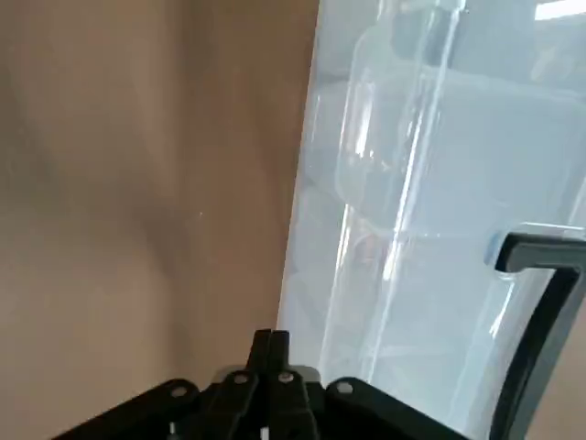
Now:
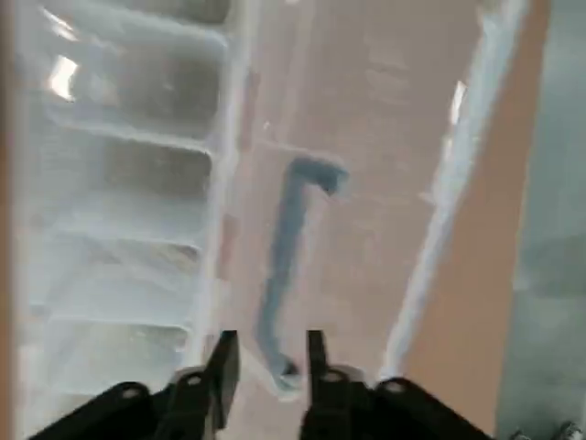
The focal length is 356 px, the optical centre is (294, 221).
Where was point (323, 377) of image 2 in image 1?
on the gripper
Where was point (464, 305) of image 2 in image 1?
out of view
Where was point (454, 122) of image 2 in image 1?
out of view
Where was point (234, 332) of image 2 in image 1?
on the gripper
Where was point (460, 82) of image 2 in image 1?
out of view
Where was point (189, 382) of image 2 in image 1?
on the gripper
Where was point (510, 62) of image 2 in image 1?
out of view
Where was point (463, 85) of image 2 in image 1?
out of view
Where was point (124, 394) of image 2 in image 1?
on the gripper
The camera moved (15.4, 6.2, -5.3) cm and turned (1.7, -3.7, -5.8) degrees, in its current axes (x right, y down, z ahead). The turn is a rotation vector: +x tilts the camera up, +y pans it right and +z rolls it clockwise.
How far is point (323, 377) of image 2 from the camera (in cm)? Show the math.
Same point in image 1: it moves with the camera, so can't triangulate
Depth by eye ~ 11.0 cm
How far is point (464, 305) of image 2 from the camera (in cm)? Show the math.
Same point in image 1: out of view, so can't triangulate
Depth by eye ~ 37.3 cm
